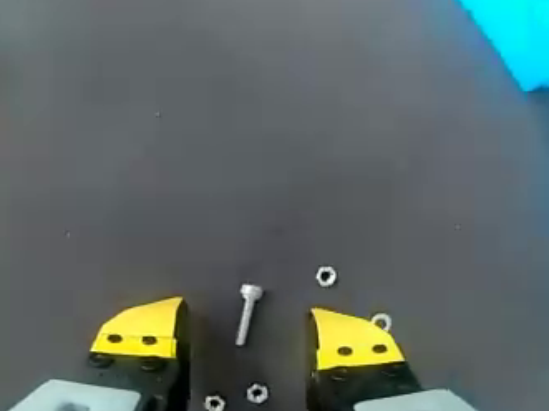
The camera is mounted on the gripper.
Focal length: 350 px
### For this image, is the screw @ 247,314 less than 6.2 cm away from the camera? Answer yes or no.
No.

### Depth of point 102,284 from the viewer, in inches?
5.1

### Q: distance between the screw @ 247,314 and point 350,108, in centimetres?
9.9

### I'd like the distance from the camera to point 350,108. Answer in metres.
0.153

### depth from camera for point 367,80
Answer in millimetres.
157

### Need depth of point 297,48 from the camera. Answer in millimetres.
156

